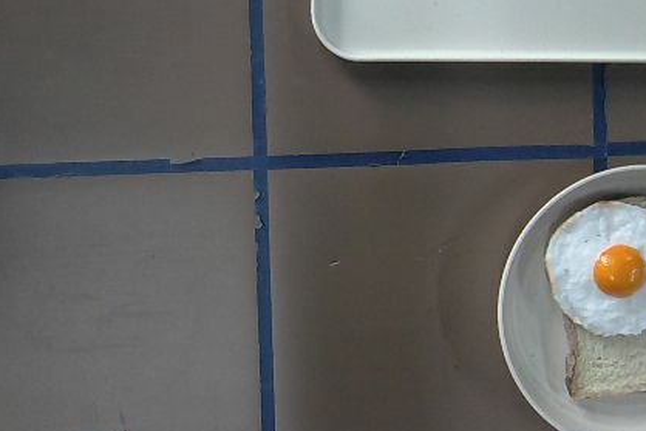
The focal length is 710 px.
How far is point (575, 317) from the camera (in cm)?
48.8
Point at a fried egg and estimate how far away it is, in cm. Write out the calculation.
Pixel: (614, 255)
Edge pixels: (613, 201), (613, 334)
Span in pixels = 334 - 201 = 133 px
Real span ≈ 9.1 cm
Depth = focal length · real span / span in pixels = 710 · 9.1 / 133 = 48.6 cm
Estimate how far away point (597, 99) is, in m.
0.505
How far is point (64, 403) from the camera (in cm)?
51.8
